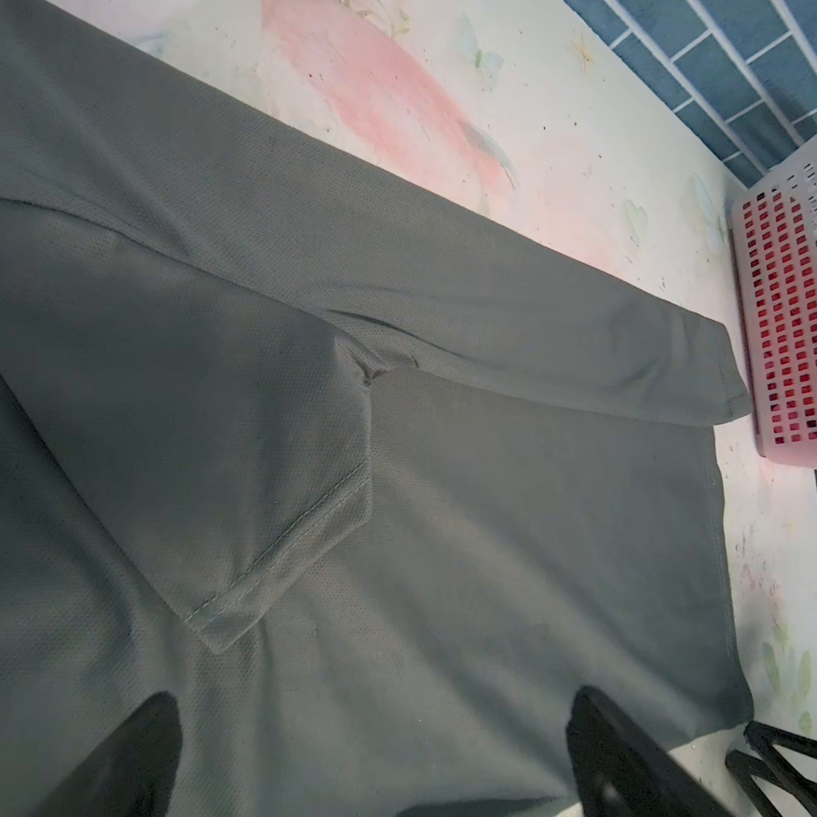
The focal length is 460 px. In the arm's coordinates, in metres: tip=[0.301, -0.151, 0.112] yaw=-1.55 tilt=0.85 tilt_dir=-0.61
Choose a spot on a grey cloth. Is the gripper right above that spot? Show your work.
Grey cloth: at (118, 301)
Where the gripper would land: (218, 628)
Gap right in the image ≈ -0.045 m
Gap up in the image ≈ 0.113 m
Image right, in the arm's axes = (cos(yaw), sin(yaw)) = (cos(-1.55), sin(-1.55)) = (0.021, -1.000)
Image up, in the arm's axes = (-sin(yaw), cos(yaw)) = (1.000, 0.021)
Move = gap right × image right + gap up × image up = -0.045 × (0.021, -1.000) + 0.113 × (1.000, 0.021) = (0.112, 0.047) m
Goal = tip + move = (0.301, -0.151) + (0.112, 0.047) = (0.413, -0.104) m
Distance to move = √(0.112² + 0.047²) = 0.121 m
Lined up (within 0.02 m)? 0.121 ≥ 0.02, so no
